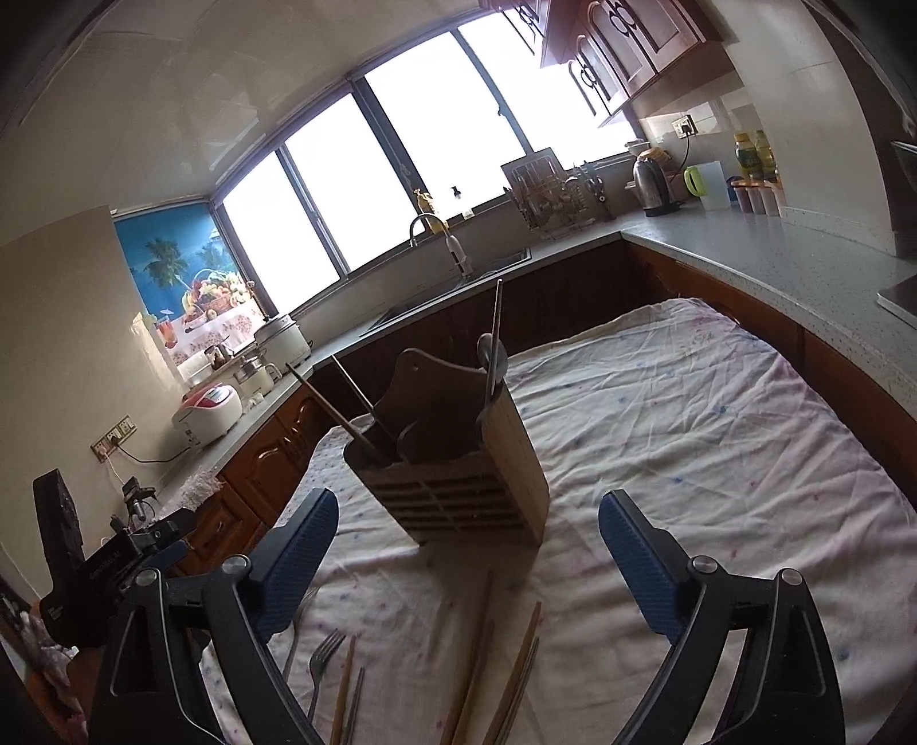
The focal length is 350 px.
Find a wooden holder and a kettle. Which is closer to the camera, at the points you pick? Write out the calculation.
Wooden holder: pixel (463, 474), depth: about 26.4 cm
Kettle: pixel (651, 182), depth: about 98.7 cm
Compare the depths: 26.4 < 98.7
Closer: wooden holder
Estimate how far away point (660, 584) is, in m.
0.07
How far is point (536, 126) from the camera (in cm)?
148.1
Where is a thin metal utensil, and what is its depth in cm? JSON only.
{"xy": [326, 650], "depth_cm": 26.3}
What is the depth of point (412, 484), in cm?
29.5
